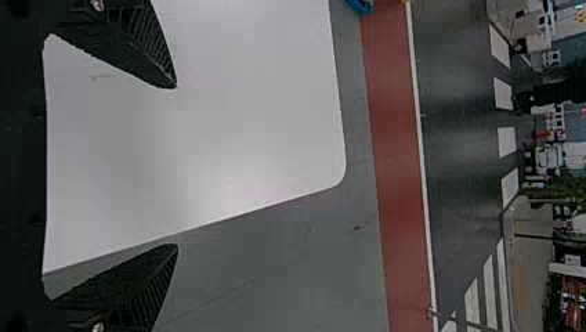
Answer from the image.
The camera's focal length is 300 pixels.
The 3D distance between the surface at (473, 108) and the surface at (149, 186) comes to 195.2 inches.
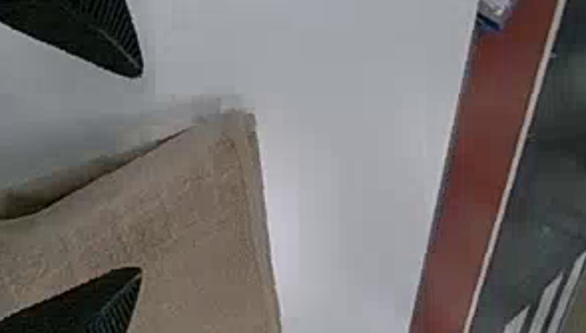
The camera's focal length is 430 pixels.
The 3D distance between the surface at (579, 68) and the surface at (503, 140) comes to 41.7 inches.
